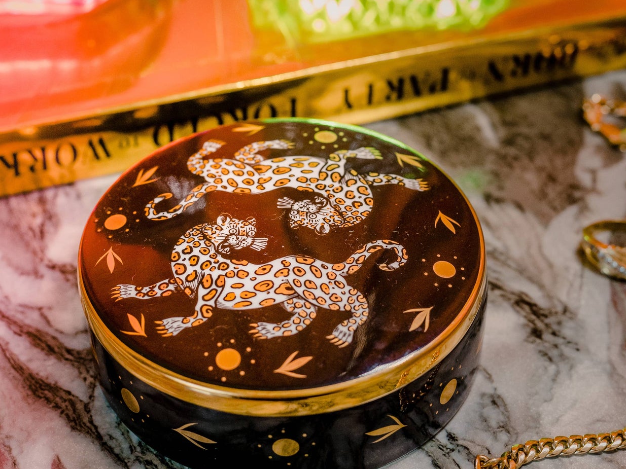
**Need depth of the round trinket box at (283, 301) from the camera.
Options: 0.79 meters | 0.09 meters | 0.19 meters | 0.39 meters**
0.39 meters

